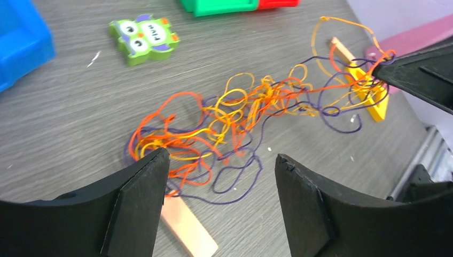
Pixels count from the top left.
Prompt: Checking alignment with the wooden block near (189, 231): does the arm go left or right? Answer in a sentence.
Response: The lateral correction needed for the wooden block near (189, 231) is to the left.

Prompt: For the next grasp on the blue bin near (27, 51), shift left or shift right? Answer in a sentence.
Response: Measured against the claw, the blue bin near (27, 51) lies left.

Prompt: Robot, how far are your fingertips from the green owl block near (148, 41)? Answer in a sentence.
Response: The green owl block near (148, 41) sits 7.4 inches from the gripper's fingertips.

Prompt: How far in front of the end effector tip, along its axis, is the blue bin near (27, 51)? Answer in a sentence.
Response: The forward offset of the blue bin near (27, 51) from the gripper's fingertips along the gripper's axis is 3.0 inches.

